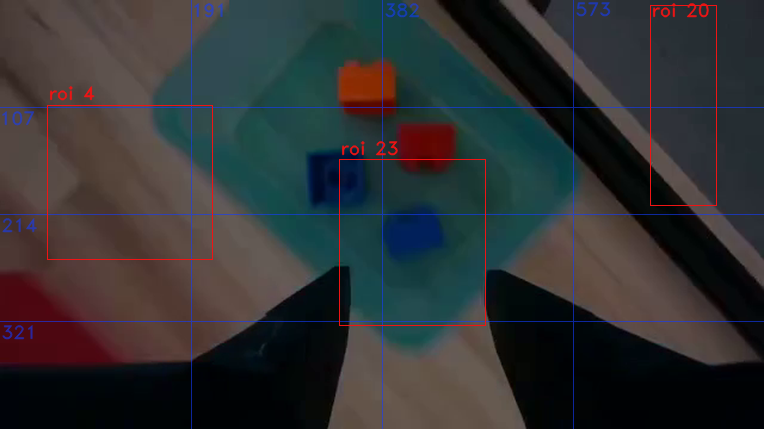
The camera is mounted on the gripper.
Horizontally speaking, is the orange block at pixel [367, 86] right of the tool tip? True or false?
false
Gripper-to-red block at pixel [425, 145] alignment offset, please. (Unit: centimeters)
1.1 centimetres to the right, 1.7 centimetres up
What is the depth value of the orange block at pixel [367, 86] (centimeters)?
around 21.8 centimetres
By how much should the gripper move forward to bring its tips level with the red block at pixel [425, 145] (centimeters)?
around 12.2 centimetres
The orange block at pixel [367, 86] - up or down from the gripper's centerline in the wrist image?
up
